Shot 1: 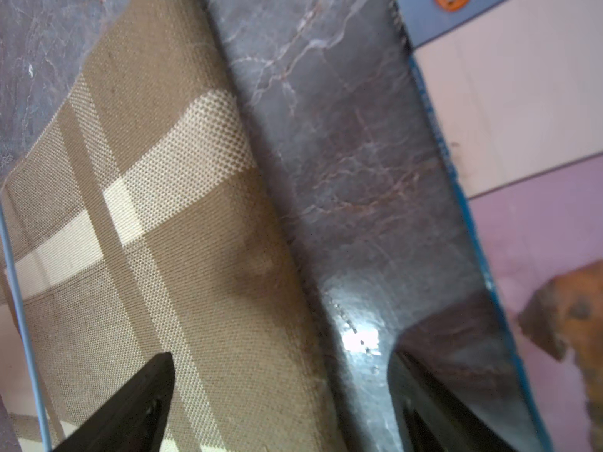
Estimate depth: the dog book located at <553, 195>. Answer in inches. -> 2.7 in.
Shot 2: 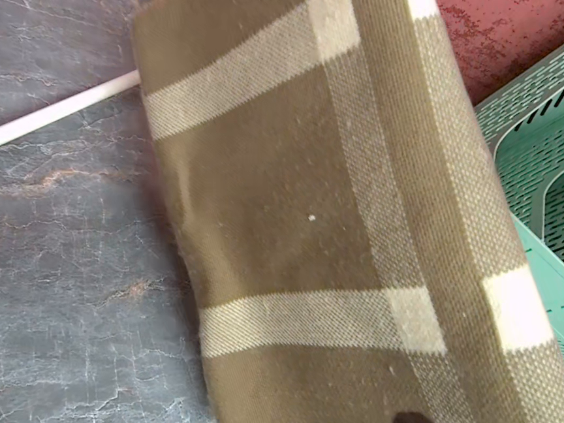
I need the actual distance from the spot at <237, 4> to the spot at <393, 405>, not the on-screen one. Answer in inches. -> 8.8 in.
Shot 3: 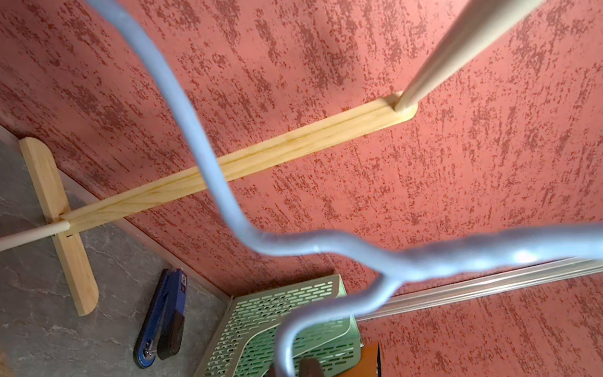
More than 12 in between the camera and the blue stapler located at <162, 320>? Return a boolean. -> True
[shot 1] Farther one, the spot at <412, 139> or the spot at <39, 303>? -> The spot at <39, 303>.
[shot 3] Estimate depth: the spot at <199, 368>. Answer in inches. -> 23.6 in.
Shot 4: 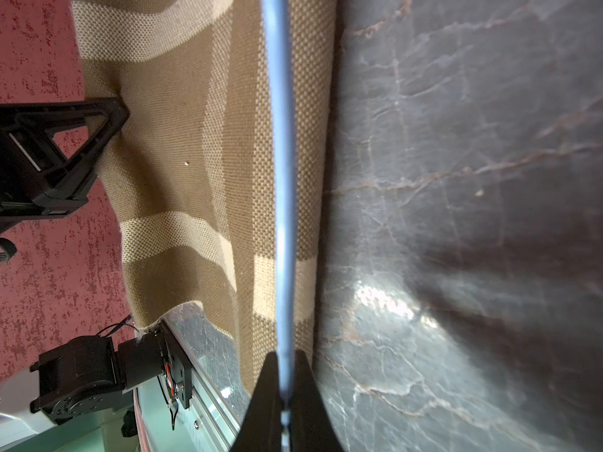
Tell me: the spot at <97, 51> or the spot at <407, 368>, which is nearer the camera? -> The spot at <407, 368>.
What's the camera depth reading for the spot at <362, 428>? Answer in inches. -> 5.3 in.
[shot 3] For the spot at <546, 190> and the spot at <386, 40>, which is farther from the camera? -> The spot at <546, 190>.
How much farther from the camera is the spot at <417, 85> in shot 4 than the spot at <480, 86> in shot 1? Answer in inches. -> 1.0 in.
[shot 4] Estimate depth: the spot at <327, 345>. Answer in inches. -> 5.7 in.
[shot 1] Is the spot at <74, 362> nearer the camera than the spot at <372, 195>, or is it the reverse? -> The spot at <372, 195>.
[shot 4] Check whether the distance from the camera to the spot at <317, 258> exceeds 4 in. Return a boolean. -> True
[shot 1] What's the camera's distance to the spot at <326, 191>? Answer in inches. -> 3.9 in.
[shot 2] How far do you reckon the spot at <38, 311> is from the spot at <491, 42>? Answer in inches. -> 26.4 in.
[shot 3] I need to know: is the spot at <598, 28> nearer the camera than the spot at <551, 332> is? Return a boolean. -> True
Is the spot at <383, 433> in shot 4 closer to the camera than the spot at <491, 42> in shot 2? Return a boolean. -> True
